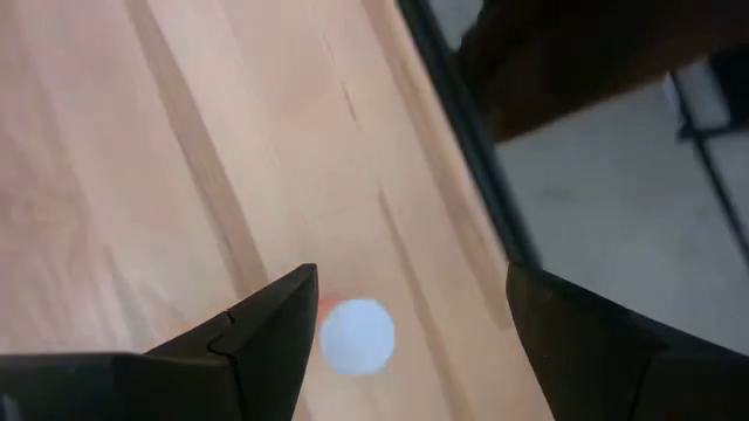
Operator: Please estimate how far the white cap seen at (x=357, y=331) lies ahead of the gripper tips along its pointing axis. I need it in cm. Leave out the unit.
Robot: 1.3
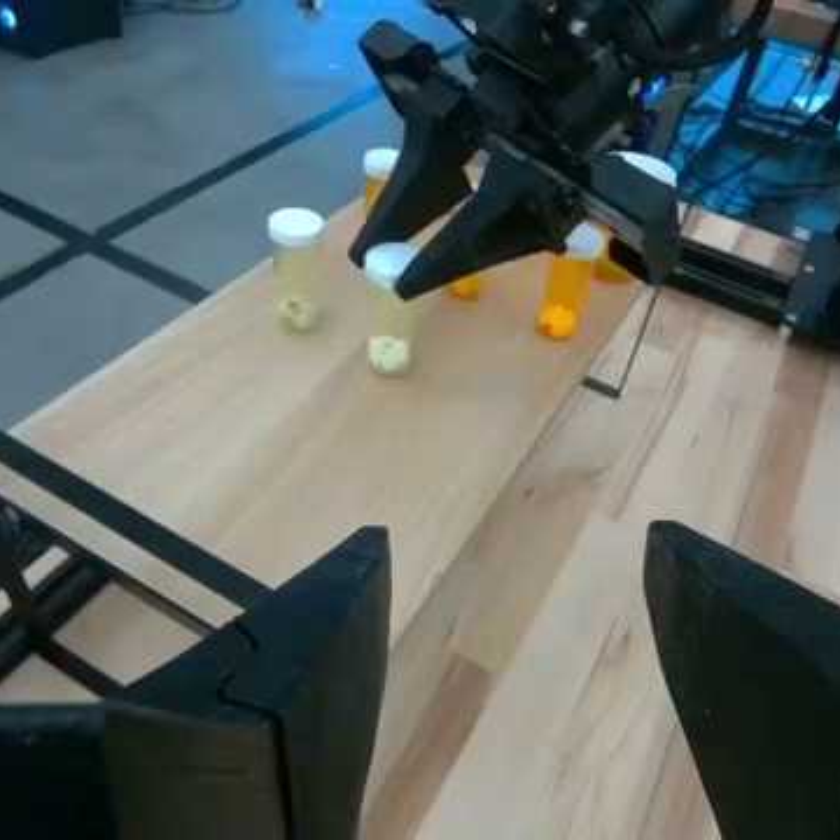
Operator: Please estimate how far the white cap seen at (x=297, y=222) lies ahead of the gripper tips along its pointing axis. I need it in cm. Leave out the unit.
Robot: 28.4
